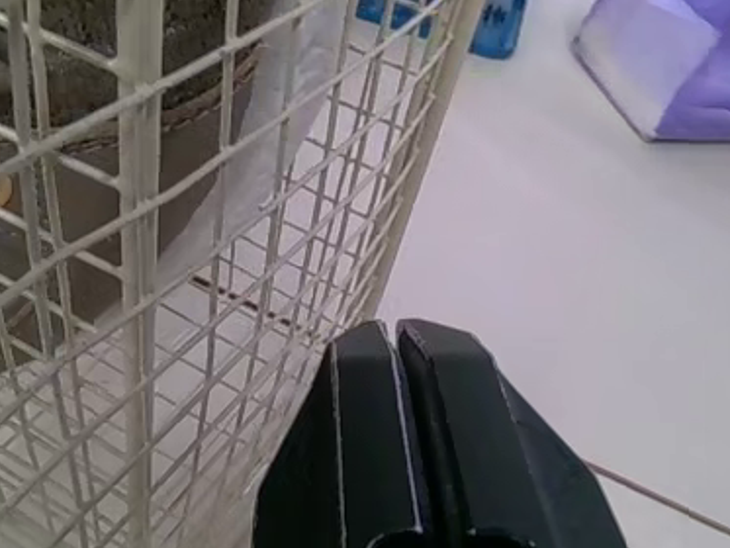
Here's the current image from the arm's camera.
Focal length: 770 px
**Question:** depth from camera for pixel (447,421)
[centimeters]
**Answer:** 7.2 cm.

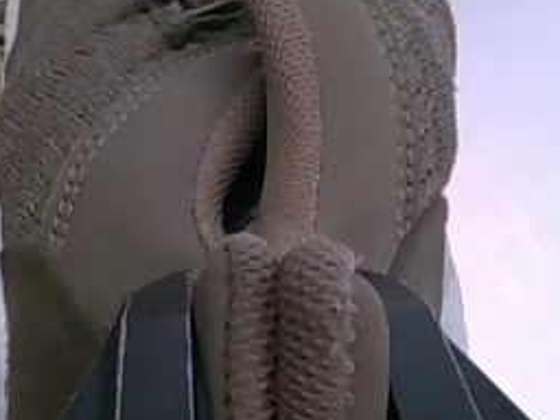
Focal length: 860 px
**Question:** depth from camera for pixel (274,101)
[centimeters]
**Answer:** 10.0 cm.

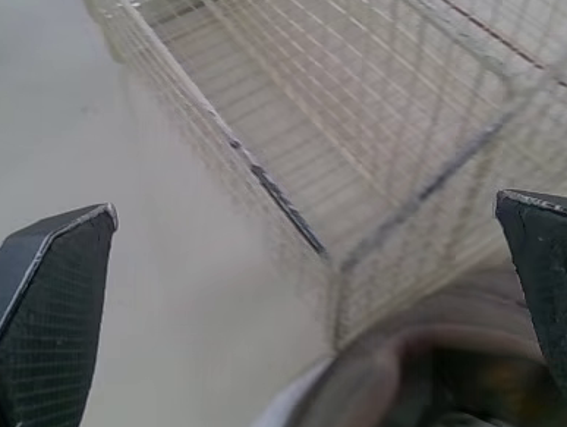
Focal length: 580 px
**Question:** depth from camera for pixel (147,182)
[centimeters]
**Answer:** 31.7 cm.

